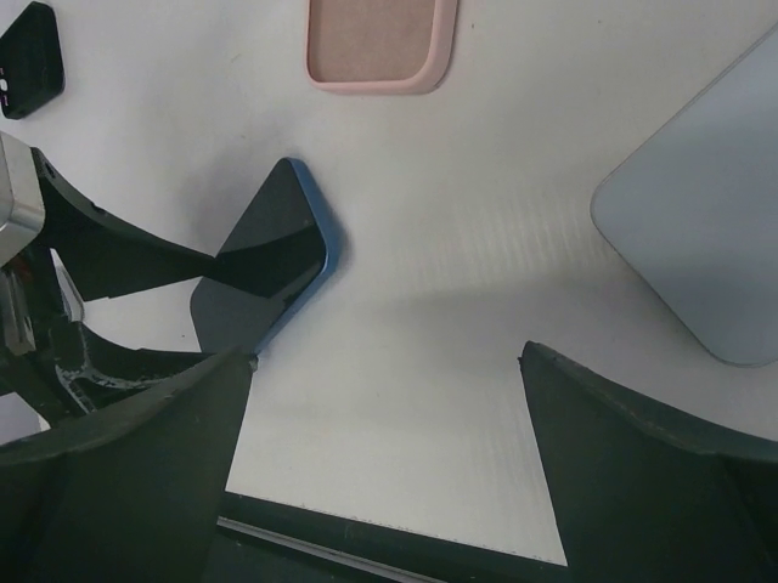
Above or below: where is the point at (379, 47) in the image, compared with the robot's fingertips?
above

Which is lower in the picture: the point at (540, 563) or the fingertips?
the point at (540, 563)

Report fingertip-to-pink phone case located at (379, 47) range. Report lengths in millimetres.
135

